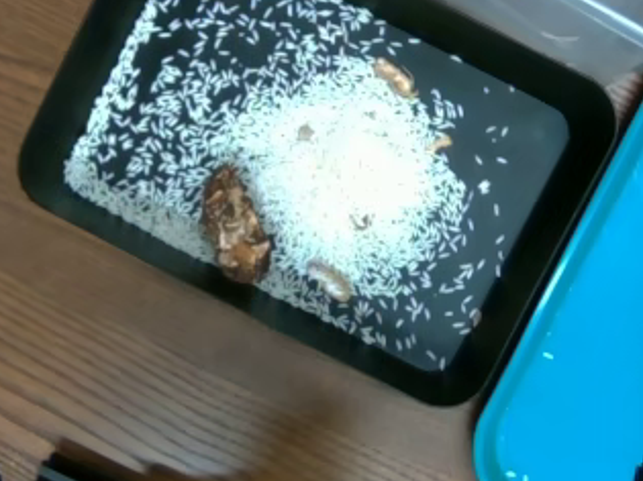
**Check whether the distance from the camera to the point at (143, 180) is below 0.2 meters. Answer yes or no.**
no

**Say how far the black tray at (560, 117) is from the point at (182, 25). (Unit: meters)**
~0.218 meters

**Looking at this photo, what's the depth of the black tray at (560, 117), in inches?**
~14.6 inches

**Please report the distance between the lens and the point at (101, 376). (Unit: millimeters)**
~384 millimeters

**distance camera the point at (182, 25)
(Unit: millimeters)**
~376 millimeters

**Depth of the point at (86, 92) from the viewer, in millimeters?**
~373 millimeters

